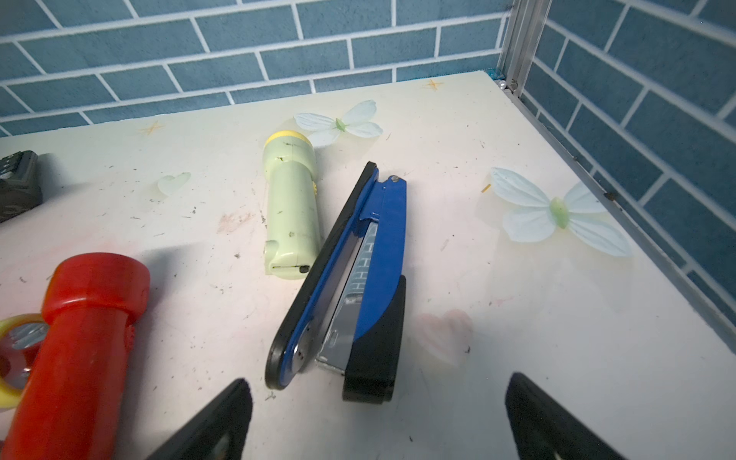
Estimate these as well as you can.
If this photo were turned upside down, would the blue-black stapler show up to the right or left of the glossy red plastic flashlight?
Left.

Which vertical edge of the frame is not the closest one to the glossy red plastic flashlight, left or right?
Right.

